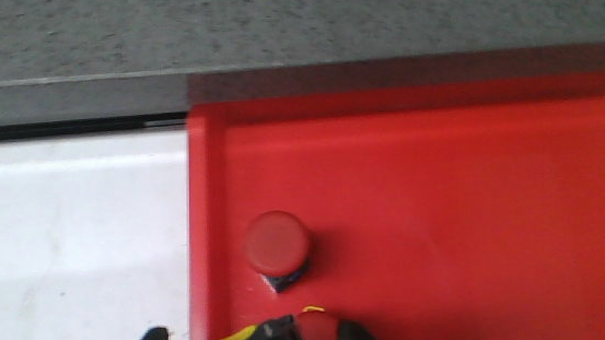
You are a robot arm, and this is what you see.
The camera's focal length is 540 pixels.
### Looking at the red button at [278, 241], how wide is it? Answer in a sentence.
To grasp the red button at [278, 241], the gripper must open about 37 mm.

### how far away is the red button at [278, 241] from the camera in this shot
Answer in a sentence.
The z-distance from the camera to the red button at [278, 241] is 301 mm.

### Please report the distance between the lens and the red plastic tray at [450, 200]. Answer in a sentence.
Measured from the camera, the red plastic tray at [450, 200] is 379 mm away.

